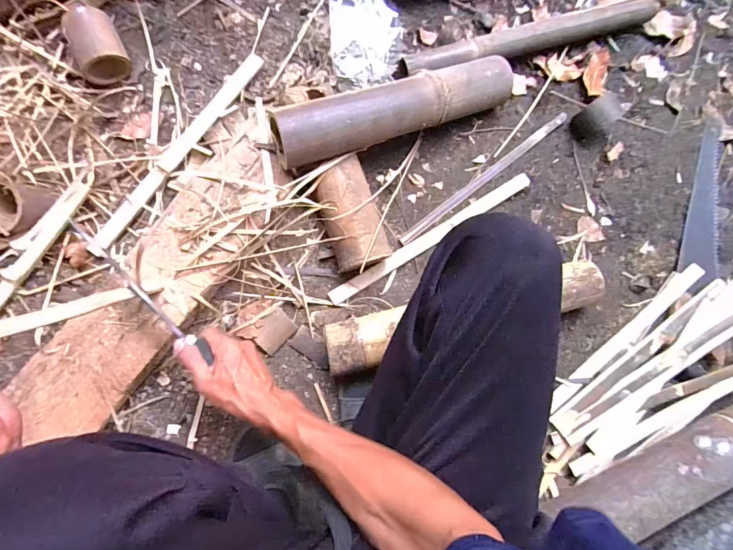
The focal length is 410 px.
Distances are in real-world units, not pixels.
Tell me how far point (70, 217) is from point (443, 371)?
0.571 m

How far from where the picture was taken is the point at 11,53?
601mm

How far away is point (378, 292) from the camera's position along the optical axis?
2.162 ft

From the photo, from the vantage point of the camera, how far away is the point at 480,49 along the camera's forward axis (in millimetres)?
674

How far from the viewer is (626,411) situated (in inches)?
25.93

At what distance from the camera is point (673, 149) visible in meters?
0.762

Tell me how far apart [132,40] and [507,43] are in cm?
60.9

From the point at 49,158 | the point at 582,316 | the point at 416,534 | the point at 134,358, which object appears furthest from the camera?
the point at 582,316

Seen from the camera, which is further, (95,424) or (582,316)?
(582,316)

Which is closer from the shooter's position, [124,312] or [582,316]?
[124,312]

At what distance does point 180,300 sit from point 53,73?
41.2cm

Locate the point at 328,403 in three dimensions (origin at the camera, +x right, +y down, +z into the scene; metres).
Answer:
(-0.059, 0.202, 0.636)

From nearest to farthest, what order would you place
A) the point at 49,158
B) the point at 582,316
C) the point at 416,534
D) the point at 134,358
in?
the point at 416,534, the point at 134,358, the point at 49,158, the point at 582,316

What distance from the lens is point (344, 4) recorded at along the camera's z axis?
26.74 inches

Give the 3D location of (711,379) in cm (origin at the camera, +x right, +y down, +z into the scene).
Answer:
(59.1, 17.8, 69.5)

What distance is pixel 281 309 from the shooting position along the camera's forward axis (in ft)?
2.077

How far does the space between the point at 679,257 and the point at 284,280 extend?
2.319 feet

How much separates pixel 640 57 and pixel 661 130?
15.0 centimetres

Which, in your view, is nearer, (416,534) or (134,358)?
(416,534)

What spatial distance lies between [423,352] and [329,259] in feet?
0.979

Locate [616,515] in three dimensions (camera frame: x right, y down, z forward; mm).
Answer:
(332, 320, 539)

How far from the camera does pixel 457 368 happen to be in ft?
1.199

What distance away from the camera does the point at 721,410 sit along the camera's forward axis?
2.101 ft
